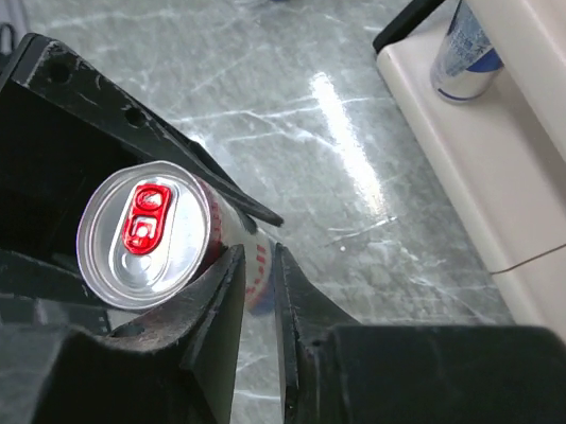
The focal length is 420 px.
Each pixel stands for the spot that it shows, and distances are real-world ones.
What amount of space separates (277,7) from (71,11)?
0.263m

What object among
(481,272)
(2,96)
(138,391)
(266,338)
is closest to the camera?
(138,391)

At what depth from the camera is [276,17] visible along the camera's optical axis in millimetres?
451

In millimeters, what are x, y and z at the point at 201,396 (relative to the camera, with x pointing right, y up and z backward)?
(-17, -38, -85)

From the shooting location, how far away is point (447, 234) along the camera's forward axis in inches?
15.33

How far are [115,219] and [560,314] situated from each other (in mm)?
353

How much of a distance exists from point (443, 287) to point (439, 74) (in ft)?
0.620

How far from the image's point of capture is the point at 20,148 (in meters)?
0.165

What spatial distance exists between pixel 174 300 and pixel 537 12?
0.620 ft

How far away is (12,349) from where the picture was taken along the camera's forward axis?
0.033 meters

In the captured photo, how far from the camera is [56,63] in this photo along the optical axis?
0.503ft

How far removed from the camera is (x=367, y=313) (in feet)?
1.286

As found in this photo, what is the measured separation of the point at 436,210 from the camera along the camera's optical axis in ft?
1.292

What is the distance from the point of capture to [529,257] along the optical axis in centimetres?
35.1

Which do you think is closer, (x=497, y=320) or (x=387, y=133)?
(x=497, y=320)

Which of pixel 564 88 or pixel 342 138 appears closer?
pixel 564 88

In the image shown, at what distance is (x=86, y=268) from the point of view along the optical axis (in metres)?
0.142

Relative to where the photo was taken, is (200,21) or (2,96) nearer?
(2,96)

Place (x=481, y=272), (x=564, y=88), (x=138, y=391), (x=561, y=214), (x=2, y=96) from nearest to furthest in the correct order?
(x=138, y=391) < (x=2, y=96) < (x=564, y=88) < (x=561, y=214) < (x=481, y=272)

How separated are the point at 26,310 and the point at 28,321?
13 millimetres

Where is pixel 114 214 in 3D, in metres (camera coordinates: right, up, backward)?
(-0.060, -0.001, -0.147)

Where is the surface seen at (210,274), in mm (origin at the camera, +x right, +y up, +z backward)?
(-20, -17, -116)
